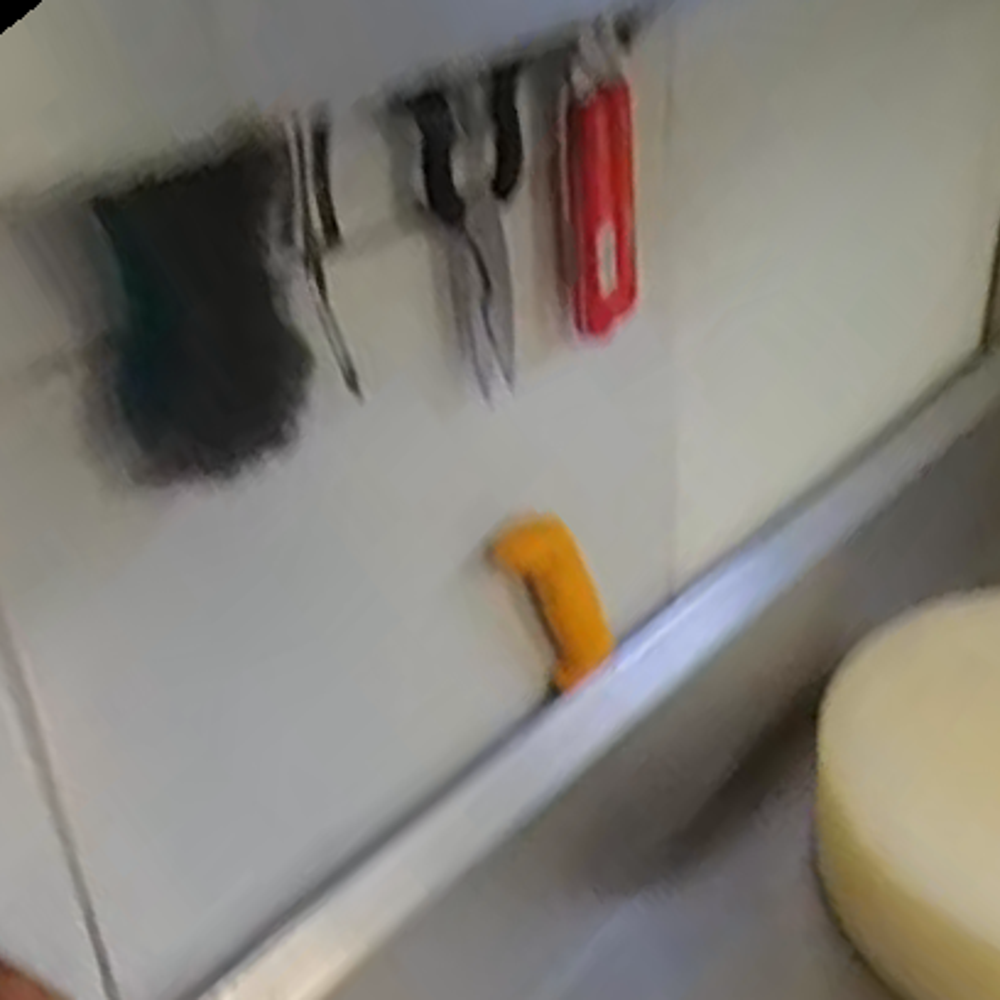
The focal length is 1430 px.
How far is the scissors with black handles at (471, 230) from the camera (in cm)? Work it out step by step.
Edge pixels: (491, 70), (508, 387)
Real span across the line of sight ≈ 13.8 cm
Span in pixels = √((508 - 491)² + (387 - 70)²) = 317 px
Depth = focal length · real span / span in pixels = 1430 · 13.8 / 317 = 62.3 cm
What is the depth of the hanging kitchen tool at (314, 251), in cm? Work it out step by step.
Edge pixels: (308, 115), (343, 383)
Real span across the line of sight ≈ 10.5 cm
Span in pixels = √((343 - 308)² + (383 - 115)²) = 270 px
Depth = focal length · real span / span in pixels = 1430 · 10.5 / 270 = 55.6 cm
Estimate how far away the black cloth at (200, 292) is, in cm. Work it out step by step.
Edge pixels: (205, 161), (205, 481)
Real span across the line of sight ≈ 11.1 cm
Span in pixels = 481 - 161 = 320 px
Depth = focal length · real span / span in pixels = 1430 · 11.1 / 320 = 49.6 cm
